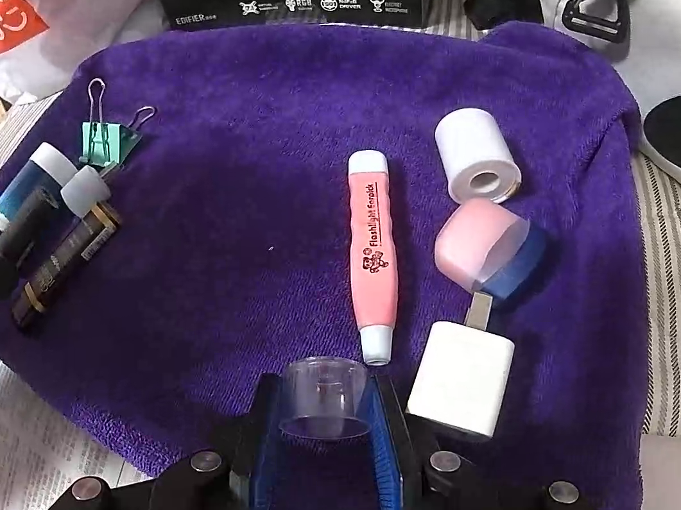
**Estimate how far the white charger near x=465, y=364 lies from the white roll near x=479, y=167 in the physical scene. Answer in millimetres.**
74 mm

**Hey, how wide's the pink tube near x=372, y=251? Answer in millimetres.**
16 mm

